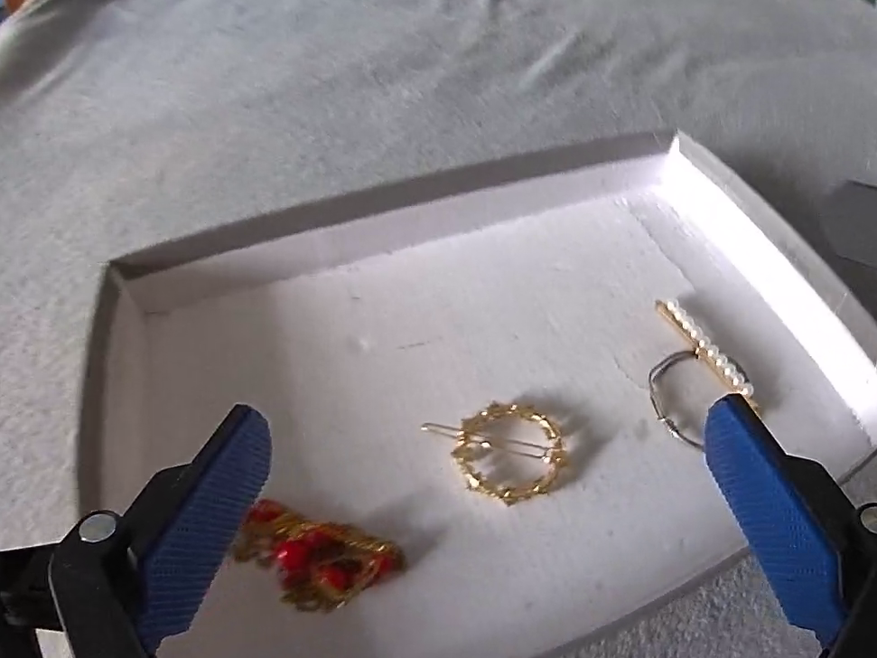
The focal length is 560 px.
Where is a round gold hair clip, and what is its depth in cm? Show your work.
Location: (471, 437)
Edge pixels: (458, 467), (562, 434)
Size in the image = √((562 - 458)² + (467 - 434)²) = 109 px
Real size ≈ 3.8 cm
Depth = focal length · real size / size in the image = 560 · 3.8 / 109 = 19.5 cm
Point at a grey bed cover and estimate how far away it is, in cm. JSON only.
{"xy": [125, 115], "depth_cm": 35.8}
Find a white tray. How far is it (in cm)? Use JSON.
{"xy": [371, 314], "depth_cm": 23.3}
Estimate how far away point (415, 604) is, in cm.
15.0
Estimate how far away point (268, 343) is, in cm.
21.9
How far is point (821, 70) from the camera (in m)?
0.470
